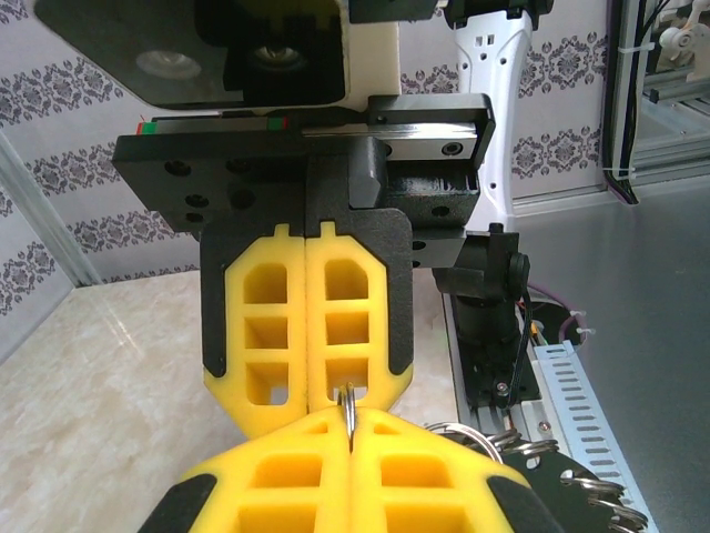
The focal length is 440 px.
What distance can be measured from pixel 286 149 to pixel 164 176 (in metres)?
0.034

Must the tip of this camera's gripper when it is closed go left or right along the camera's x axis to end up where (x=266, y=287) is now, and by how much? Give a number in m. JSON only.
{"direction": "left", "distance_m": 0.022}

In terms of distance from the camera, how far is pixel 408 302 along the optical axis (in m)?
0.107

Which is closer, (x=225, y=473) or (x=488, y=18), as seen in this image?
(x=225, y=473)

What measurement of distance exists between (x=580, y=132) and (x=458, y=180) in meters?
0.653

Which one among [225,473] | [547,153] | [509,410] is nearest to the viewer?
[225,473]

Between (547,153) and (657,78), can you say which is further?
(657,78)

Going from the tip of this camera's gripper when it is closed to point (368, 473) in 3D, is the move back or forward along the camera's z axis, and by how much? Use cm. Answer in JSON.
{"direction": "back", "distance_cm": 2.8}

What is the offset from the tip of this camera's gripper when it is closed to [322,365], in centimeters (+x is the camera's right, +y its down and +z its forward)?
(-0.7, -1.2, 1.0)

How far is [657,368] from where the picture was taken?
0.422m

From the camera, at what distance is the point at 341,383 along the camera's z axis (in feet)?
0.367

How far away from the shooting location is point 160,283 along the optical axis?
0.795 metres

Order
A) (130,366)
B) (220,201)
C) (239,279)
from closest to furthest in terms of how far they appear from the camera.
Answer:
(239,279) < (220,201) < (130,366)

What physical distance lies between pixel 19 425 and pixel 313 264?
0.658m

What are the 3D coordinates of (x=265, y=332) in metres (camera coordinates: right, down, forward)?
(-0.021, 0.016, 0.111)

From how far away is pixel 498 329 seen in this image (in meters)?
0.460

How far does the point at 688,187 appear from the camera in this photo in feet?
2.171

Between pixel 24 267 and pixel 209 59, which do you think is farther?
pixel 24 267

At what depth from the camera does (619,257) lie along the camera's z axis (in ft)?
1.864

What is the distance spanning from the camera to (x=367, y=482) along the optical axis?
0.063 metres

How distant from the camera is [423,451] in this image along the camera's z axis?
0.073 metres

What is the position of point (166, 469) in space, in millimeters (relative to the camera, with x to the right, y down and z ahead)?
(-191, 210, 458)

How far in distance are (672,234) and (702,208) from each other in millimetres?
83

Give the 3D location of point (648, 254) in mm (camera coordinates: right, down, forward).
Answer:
(388, -20, 557)

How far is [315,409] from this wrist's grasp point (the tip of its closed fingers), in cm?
1.3

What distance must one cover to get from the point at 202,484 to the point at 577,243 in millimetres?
652

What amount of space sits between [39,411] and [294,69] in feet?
2.233
